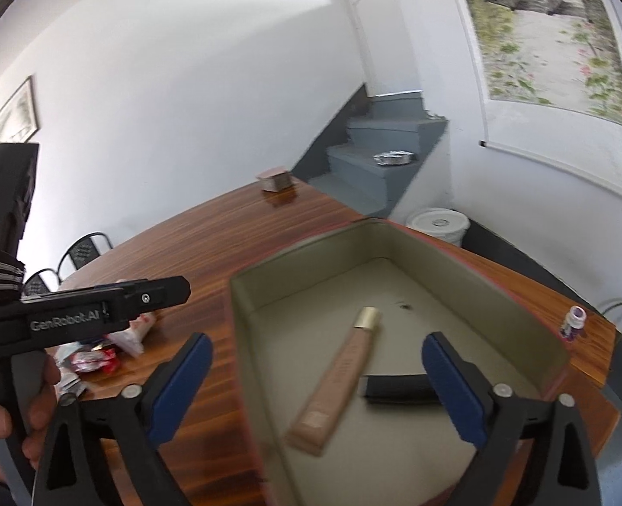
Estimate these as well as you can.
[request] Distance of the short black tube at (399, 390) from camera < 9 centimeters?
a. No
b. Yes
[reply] a.
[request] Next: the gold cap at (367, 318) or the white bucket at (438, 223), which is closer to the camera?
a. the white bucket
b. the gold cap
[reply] b.
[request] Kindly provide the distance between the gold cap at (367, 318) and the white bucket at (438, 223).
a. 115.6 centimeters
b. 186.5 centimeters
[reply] a.
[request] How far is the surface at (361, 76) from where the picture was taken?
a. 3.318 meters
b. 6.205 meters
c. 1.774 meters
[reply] c.
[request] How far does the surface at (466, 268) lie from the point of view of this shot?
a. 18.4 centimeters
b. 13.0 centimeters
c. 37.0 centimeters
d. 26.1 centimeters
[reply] a.
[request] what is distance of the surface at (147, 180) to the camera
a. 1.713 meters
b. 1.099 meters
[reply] a.
